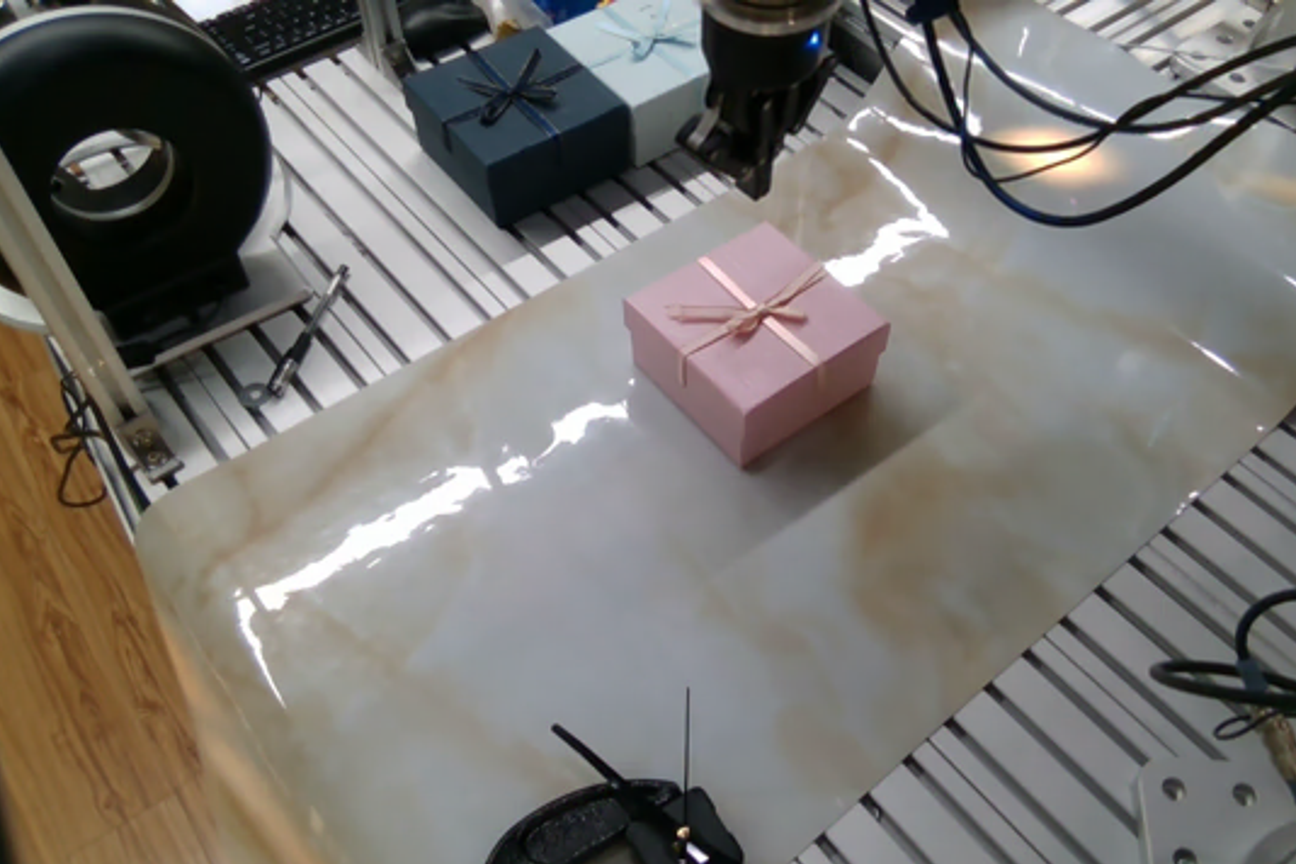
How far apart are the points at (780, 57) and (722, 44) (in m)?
0.03
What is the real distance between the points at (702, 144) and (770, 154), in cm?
8.0
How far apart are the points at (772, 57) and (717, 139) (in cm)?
7.2
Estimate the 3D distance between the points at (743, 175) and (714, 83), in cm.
9.5
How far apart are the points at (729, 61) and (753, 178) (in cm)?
12.4
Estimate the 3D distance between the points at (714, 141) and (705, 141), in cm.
0.6
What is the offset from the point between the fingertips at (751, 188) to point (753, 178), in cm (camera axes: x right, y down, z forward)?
0.1, -0.2, -2.2
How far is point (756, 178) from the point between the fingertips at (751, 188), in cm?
2.4
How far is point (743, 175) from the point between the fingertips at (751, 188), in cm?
2.9
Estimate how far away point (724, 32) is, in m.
0.63
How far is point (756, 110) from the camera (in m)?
0.69
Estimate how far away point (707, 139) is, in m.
0.68
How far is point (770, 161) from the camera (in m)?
0.75
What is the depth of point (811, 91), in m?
0.73
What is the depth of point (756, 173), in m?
0.76
